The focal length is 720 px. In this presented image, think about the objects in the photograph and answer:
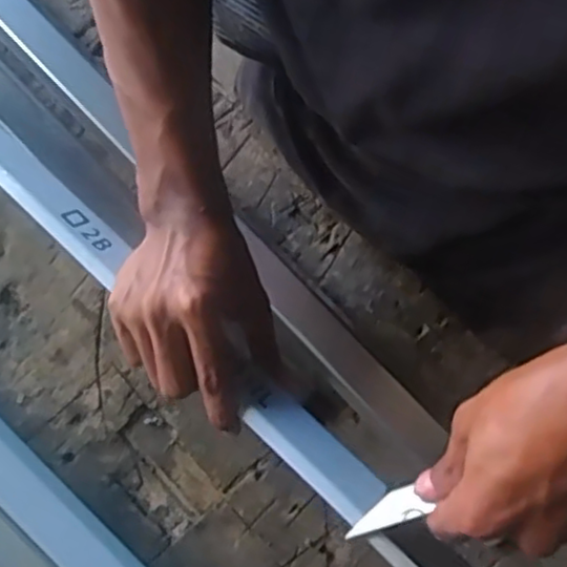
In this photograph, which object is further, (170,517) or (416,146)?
(170,517)

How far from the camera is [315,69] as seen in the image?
15.87 inches

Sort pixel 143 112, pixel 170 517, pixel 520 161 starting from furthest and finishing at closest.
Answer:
pixel 170 517 > pixel 143 112 > pixel 520 161

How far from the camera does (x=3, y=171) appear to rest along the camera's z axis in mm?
512

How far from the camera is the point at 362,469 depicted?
0.426 m

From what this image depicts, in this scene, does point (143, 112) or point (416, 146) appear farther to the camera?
point (143, 112)

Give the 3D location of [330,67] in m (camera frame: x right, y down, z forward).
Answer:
(0.025, -0.118, 0.392)

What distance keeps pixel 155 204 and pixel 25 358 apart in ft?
0.606

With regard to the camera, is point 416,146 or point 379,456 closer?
point 416,146

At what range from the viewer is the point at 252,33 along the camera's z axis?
1.690 feet

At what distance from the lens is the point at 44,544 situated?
20.37 inches

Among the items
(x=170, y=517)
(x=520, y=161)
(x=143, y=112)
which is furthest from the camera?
(x=170, y=517)

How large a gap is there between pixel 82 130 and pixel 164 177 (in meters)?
0.174

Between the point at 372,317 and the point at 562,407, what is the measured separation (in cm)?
26.3

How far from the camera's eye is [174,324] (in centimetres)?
42.0

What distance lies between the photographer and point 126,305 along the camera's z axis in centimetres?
43.7

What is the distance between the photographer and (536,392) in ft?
1.044

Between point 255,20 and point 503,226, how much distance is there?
0.759 feet

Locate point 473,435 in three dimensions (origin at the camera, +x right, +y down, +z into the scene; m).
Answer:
(0.089, 0.071, 0.339)

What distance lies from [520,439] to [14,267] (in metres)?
0.414

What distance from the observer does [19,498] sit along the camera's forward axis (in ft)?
1.741

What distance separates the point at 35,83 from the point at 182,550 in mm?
396

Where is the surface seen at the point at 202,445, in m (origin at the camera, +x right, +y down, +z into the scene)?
(-0.062, 0.122, 0.536)
